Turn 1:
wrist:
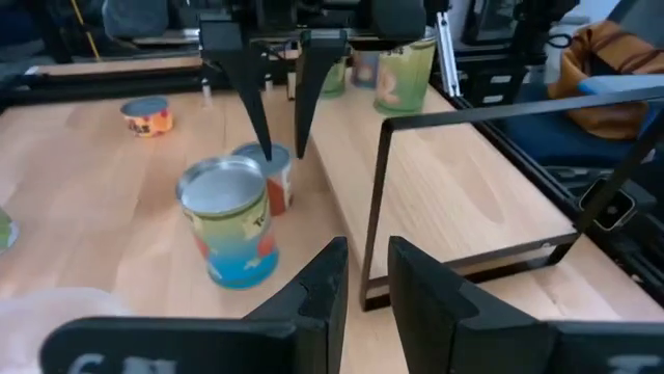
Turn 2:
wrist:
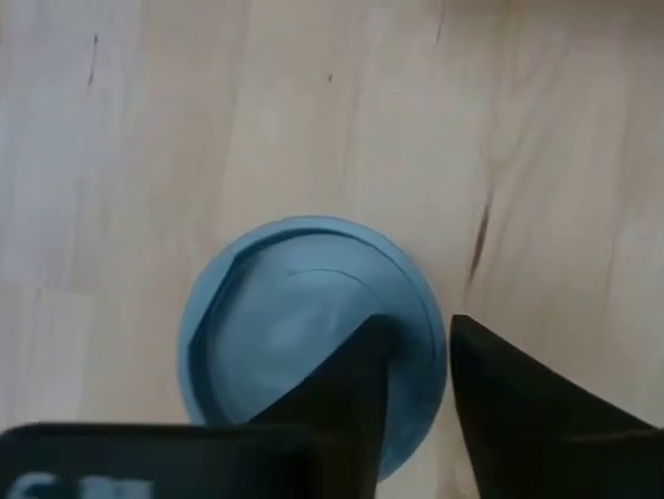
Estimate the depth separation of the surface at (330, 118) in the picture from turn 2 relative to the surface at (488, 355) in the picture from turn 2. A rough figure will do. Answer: Approx. 85 millimetres.
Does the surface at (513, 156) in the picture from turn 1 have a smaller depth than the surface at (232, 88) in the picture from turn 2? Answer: No.
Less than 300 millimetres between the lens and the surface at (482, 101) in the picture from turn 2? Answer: Yes.
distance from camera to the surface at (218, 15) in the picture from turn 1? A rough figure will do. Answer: Approx. 195 millimetres.
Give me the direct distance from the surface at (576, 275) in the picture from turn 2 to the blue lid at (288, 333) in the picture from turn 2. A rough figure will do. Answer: Approx. 98 millimetres.
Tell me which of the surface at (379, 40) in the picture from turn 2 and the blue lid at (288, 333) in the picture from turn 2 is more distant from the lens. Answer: The surface at (379, 40) in the picture from turn 2.
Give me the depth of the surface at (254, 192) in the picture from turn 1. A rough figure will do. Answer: Approx. 254 millimetres.
